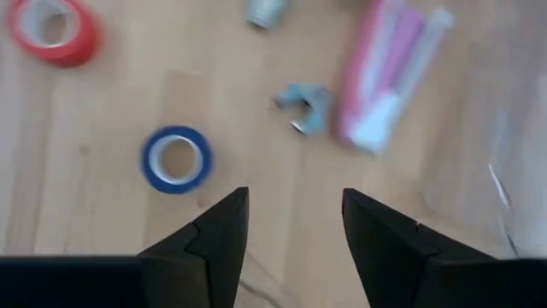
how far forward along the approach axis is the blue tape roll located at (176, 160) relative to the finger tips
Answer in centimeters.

The blue tape roll located at (176, 160) is 15 centimeters ahead.

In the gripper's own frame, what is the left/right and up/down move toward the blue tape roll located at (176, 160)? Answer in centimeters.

Aligning the claw with the blue tape roll located at (176, 160) in the end effector's frame takes 10 centimeters to the left and 5 centimeters down.

